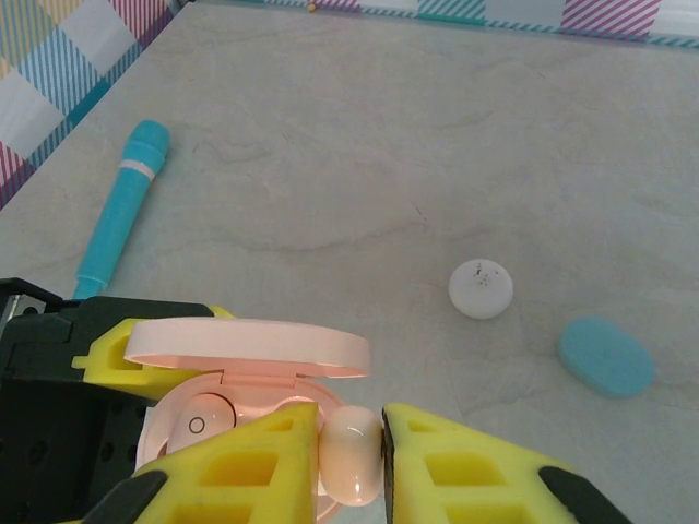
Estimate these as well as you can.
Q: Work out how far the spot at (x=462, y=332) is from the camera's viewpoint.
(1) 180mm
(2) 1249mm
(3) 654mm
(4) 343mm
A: 4
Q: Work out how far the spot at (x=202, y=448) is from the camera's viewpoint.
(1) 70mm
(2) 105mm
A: 1
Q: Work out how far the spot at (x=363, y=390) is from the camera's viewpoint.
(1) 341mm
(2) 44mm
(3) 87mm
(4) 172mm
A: 1
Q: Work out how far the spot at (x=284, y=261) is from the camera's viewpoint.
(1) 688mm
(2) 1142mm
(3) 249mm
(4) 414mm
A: 4
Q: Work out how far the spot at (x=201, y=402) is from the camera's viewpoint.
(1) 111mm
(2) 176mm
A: 1
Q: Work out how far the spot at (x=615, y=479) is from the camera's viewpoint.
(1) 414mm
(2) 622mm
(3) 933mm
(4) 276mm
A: 4
